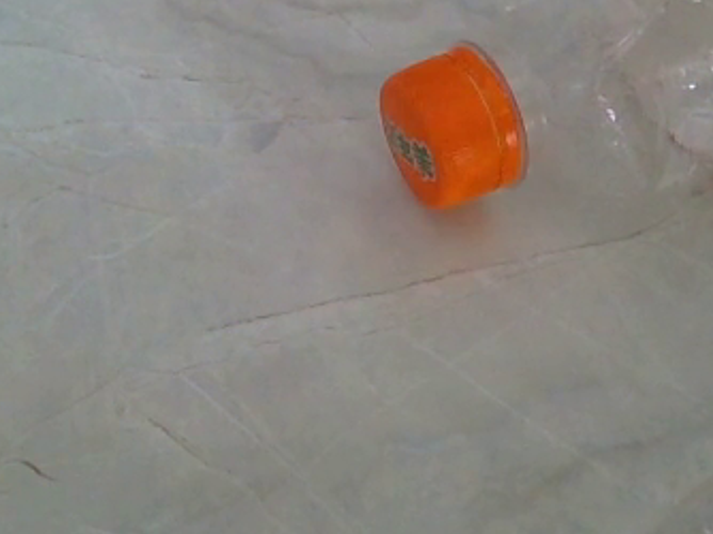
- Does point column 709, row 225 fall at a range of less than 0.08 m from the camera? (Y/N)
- N
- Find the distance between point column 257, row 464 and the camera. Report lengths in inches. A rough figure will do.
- about 6 in
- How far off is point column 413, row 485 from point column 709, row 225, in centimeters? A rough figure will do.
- about 9 cm
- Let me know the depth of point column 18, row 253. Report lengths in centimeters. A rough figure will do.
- about 17 cm
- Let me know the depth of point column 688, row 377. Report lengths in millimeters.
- about 169 mm
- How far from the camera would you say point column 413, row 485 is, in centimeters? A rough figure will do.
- about 15 cm
